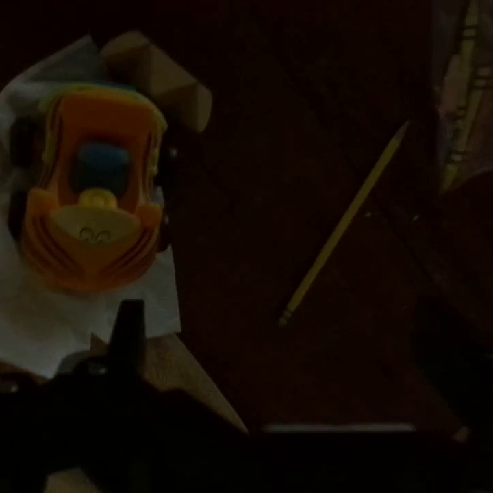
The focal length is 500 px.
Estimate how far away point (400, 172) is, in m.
0.362
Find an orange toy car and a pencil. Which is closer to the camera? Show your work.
Orange toy car: pixel (85, 220), depth ≈ 25.9 cm
Pencil: pixel (390, 151), depth ≈ 35.5 cm
Compare the depths: 25.9 < 35.5
Closer to the camera: orange toy car
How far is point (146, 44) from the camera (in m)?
0.285
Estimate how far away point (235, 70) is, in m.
0.319
